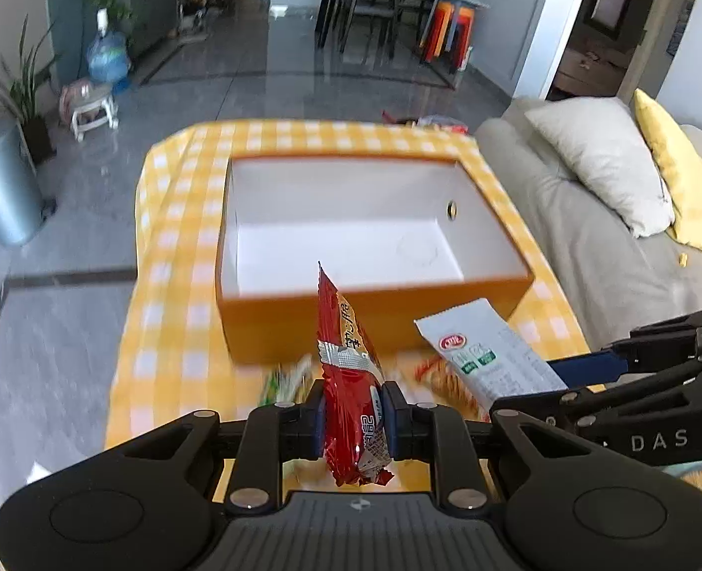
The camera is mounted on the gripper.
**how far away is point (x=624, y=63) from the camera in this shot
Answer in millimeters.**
approx. 2987 millimeters

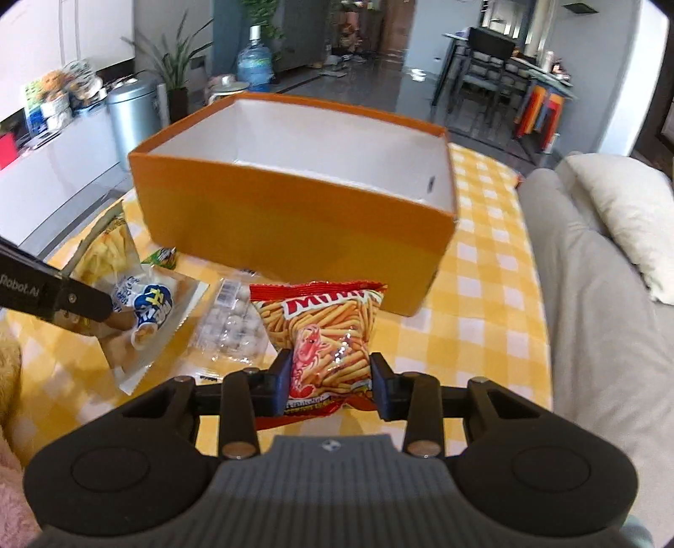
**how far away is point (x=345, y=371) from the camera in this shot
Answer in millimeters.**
approx. 125 millimeters

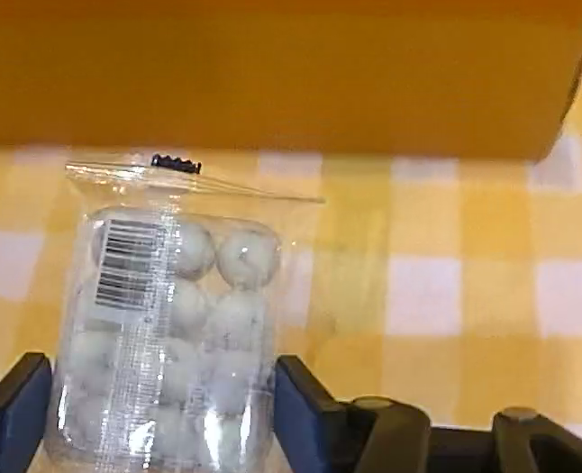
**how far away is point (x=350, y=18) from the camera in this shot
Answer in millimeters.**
approx. 209 millimeters

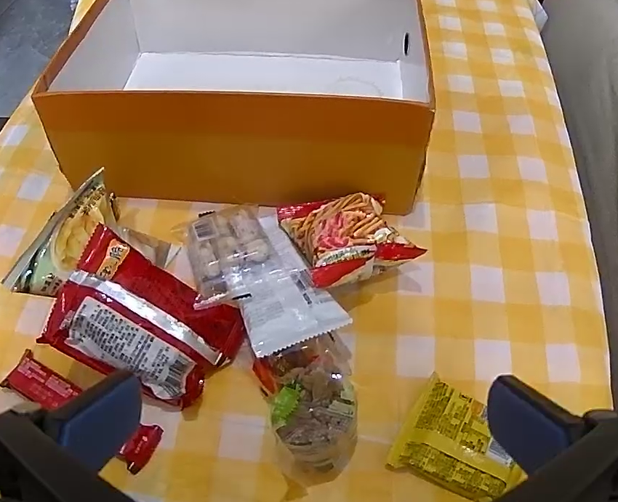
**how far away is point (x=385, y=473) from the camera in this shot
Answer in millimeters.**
approx. 320 millimeters

